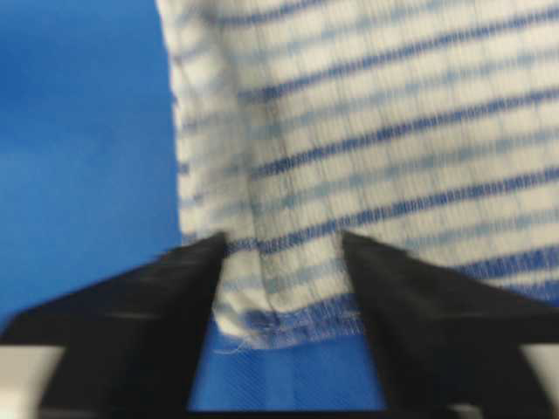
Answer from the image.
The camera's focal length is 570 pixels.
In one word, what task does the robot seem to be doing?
Folding

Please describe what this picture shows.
A pale cloth with blue-grey stripes lies on a blue surface, with the blurry dark fingers of a gripper reaching in from the bottom.

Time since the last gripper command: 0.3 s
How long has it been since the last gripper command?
It has been 0.3 s since the last gripper command.

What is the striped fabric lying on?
The striped fabric is lying on a blue surface.

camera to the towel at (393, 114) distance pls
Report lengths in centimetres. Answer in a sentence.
It's about 20.9 cm away.

